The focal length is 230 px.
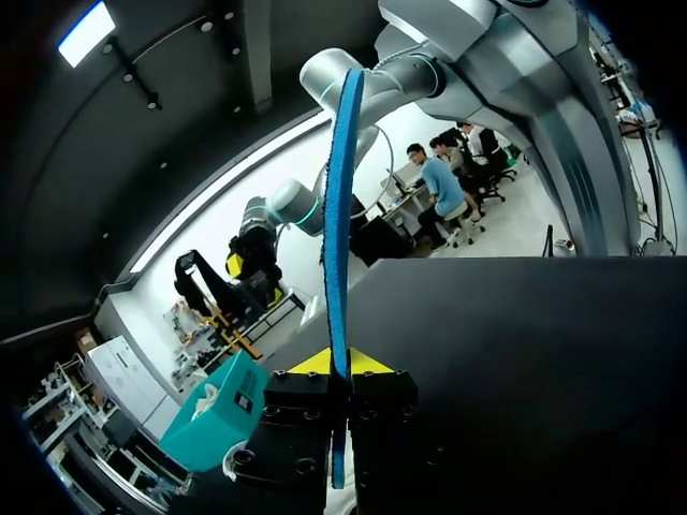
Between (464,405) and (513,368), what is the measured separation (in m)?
0.07

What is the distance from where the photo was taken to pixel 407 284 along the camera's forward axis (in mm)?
629

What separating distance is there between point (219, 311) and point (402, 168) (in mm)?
3454

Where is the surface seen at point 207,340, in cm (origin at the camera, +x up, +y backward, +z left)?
(-104.1, -252.8, 179.3)

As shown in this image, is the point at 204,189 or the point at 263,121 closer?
the point at 204,189

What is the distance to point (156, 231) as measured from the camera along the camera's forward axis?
7.561 ft

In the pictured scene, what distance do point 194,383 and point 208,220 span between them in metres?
2.33

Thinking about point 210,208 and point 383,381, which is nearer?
point 383,381

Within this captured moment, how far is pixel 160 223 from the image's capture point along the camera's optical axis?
7.723ft

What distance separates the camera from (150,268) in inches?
105.53

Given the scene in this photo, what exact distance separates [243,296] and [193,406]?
7.002ft

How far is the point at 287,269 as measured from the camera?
10.246ft

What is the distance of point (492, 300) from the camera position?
32.1cm

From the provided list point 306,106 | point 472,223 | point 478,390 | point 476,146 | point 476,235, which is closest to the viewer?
point 478,390

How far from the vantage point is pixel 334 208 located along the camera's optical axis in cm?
7.7

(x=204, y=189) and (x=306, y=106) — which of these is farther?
(x=306, y=106)

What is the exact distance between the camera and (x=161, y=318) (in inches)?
105.59

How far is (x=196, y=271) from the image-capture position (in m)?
2.66

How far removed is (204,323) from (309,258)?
1.87 m

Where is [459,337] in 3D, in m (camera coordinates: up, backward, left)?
(-0.119, -0.313, -0.188)

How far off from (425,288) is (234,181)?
333.6 centimetres

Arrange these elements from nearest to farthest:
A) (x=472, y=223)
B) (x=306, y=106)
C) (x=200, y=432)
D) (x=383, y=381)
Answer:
1. (x=383, y=381)
2. (x=200, y=432)
3. (x=472, y=223)
4. (x=306, y=106)

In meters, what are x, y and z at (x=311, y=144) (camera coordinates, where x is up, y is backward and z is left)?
(1.905, -3.274, 0.481)
